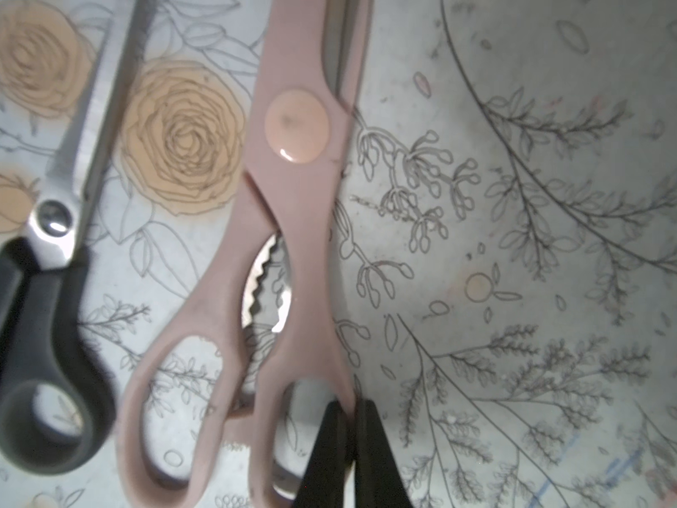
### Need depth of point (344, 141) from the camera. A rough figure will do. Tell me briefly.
Maybe 79 mm.

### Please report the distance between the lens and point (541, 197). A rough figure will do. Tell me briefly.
83 mm from the camera.

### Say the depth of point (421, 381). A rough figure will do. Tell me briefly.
95 mm, roughly.

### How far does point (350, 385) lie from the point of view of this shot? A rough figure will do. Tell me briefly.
Depth: 92 mm.

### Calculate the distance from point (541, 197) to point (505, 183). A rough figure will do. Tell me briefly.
Estimated: 12 mm.

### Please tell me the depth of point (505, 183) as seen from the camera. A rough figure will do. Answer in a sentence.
I'd estimate 83 mm.

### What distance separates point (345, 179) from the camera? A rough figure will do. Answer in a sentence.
It's 83 mm away.

